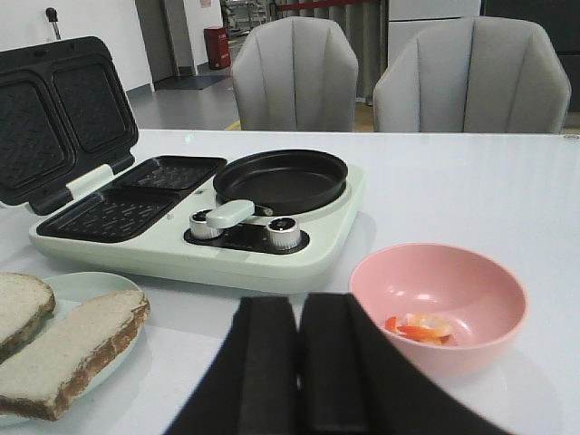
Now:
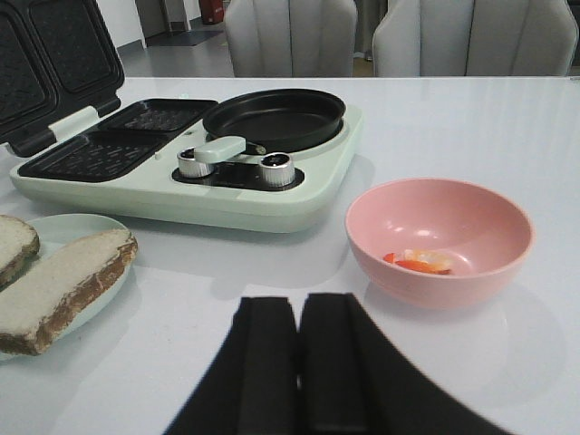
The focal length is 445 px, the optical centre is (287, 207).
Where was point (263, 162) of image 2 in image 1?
[270, 226]
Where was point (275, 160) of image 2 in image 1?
[282, 224]
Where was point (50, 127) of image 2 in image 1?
[67, 186]
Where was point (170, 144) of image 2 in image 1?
[182, 203]
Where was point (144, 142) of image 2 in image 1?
[157, 201]
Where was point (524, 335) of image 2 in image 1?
[522, 403]
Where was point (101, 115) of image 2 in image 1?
[115, 172]
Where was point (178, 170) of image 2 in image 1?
[190, 231]
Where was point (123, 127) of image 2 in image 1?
[136, 184]
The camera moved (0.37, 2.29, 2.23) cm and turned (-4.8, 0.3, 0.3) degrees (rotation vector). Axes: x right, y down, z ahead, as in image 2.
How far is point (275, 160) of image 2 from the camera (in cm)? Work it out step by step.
Match in image 1: (282, 224)
Lens distortion: small
Without the rotation = (282, 224) rotated by (4.8, -0.3, -0.3) degrees = (280, 187)
Parallax in y = 187 − 160 = 27 px
Pixels from centre = 187 − 207 = -20 px
Depth = (focal length × move down − pixels from centre × move ahead) / parallax = (445 × 2.29 − (-20) × 2.23) / 27 = (1019.05 − (-44.6)) / 27 = 1063.65 / 27 = 39.4 cm
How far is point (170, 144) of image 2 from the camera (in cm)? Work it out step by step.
Match in image 1: (182, 203)
Lens distortion: small
Without the rotation = (182, 203) rotated by (4.8, -0.3, -0.3) degrees = (179, 166)
Parallax in y = 166 − 144 = 22 px
Pixels from centre = 166 − 207 = -41 px
Depth = (focal length × move down − pixels from centre × move ahead) / parallax = (445 × 2.29 − (-41) × 2.23) / 22 = (1019.05 − (-91.43)) / 22 = 1110.48 / 22 = 50.5 cm
